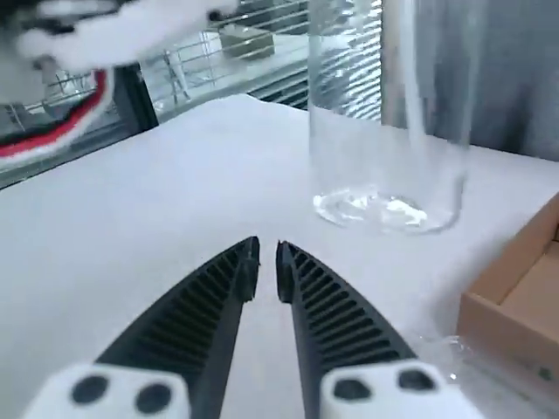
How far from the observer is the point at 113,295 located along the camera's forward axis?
0.380 m

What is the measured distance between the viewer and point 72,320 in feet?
1.162

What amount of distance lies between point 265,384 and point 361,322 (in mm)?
199

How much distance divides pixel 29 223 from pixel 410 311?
0.508 metres

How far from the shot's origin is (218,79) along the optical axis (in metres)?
0.776

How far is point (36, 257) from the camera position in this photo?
0.464 metres

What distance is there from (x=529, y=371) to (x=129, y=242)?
40.7cm

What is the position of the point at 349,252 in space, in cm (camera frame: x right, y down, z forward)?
(6.2, 4.3, 39.6)

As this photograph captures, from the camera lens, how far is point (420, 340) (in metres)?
0.287

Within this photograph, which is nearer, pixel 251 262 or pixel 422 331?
pixel 251 262

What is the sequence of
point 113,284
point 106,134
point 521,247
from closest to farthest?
point 521,247, point 113,284, point 106,134

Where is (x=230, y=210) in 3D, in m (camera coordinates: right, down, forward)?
(-0.074, 0.001, 0.500)

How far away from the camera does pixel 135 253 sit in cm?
44.1

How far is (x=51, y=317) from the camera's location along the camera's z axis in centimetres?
36.2

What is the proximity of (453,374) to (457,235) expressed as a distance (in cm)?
17.7

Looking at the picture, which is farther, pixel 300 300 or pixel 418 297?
pixel 418 297

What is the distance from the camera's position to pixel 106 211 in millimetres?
543

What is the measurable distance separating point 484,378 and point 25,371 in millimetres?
335

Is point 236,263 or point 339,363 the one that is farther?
point 236,263

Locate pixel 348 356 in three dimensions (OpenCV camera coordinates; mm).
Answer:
(13, 33, 87)

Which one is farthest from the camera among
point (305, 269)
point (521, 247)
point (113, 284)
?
point (113, 284)

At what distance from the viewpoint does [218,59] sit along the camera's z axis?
30.05 inches

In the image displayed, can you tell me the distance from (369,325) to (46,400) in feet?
0.223
